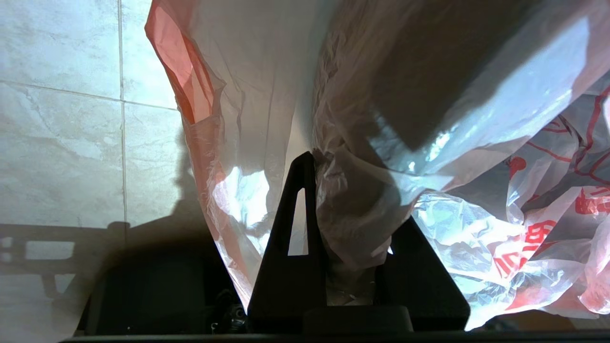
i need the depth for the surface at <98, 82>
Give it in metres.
0.333
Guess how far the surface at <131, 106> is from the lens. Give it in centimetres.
36.4
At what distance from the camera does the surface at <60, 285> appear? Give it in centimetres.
60.6
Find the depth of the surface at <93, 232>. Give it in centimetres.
51.1
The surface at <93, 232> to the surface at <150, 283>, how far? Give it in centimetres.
13.4
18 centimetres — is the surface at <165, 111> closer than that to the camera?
no
